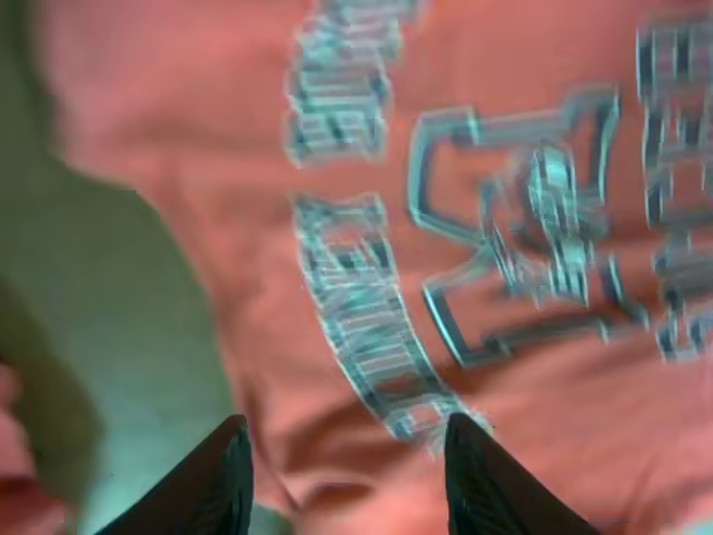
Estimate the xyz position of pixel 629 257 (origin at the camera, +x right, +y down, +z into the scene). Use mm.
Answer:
(154, -5, 271)

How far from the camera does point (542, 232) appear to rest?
0.856 ft

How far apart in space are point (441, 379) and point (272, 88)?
18.0 centimetres

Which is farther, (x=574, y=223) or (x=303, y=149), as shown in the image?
(x=574, y=223)

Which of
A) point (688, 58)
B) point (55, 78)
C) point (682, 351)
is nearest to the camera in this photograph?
point (55, 78)

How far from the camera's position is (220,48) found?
0.219 metres

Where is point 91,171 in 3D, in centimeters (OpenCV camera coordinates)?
(-12.5, -4.5, 22.6)

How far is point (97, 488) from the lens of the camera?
0.876 feet

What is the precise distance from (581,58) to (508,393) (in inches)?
7.28

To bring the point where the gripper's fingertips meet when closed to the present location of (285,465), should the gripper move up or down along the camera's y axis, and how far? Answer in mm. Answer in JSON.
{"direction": "down", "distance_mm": 81}

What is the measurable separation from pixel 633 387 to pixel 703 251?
8.9 cm

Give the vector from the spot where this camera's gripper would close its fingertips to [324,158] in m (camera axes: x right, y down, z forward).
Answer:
(-0.014, -0.087, 0.142)

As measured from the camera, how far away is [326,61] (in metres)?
0.226

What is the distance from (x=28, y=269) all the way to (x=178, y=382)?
0.092 metres

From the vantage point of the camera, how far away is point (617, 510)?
0.318 meters

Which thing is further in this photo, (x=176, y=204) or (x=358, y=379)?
(x=358, y=379)

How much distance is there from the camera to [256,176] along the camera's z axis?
0.235 metres

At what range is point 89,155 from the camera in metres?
0.224

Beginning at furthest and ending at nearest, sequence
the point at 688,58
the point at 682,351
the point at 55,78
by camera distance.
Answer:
the point at 682,351
the point at 688,58
the point at 55,78

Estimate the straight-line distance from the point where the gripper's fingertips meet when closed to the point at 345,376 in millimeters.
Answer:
175

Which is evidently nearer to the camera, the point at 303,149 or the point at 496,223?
the point at 303,149

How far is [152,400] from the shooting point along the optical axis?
258mm

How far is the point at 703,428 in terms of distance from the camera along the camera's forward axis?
31.0cm

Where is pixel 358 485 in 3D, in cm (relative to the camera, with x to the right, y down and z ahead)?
(0.1, 12.9, 28.6)

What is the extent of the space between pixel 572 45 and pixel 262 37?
151 millimetres

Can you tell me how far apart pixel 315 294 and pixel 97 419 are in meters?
0.136

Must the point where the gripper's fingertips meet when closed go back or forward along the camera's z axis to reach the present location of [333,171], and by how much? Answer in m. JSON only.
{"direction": "forward", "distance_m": 0.144}
